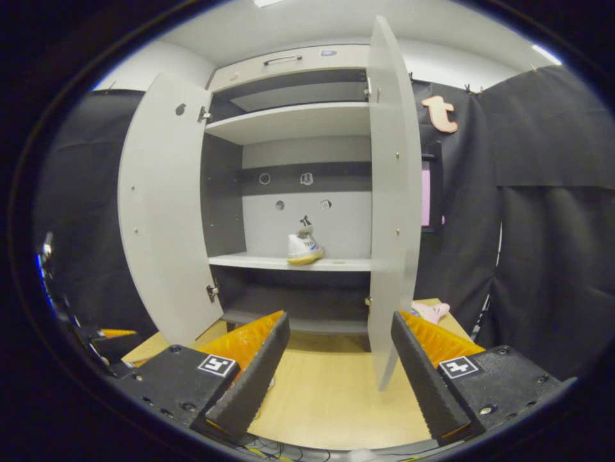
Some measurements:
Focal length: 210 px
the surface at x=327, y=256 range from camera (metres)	0.72
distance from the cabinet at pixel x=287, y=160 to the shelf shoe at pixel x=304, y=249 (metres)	0.40
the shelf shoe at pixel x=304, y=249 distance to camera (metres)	0.46
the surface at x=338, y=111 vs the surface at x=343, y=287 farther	surface at x=343, y=287
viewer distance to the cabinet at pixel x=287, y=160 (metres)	0.68
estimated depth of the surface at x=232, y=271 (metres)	0.66
